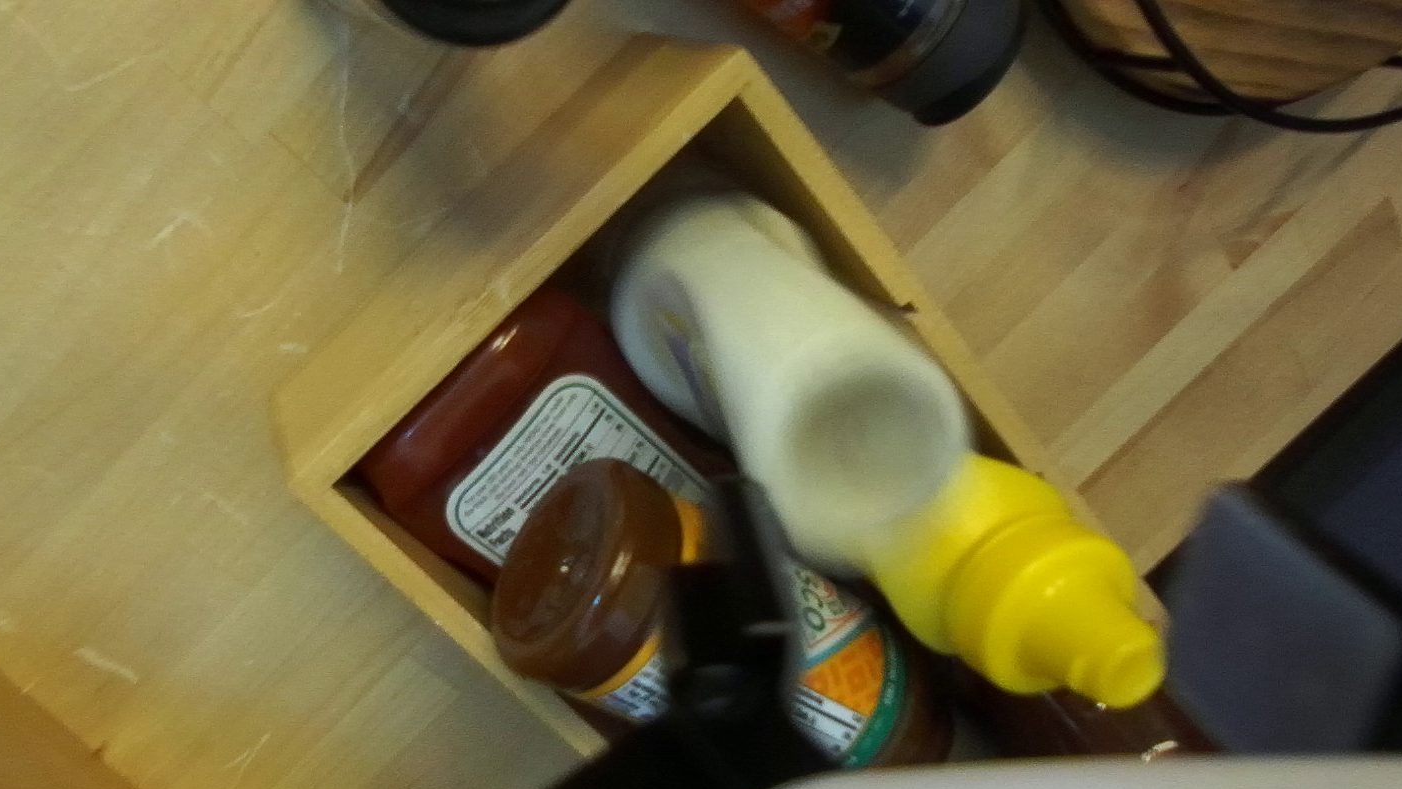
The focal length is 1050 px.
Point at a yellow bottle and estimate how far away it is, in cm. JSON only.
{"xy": [1004, 579], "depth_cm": 22.8}
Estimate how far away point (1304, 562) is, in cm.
13.4
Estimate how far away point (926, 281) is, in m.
0.36
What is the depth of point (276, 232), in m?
0.28
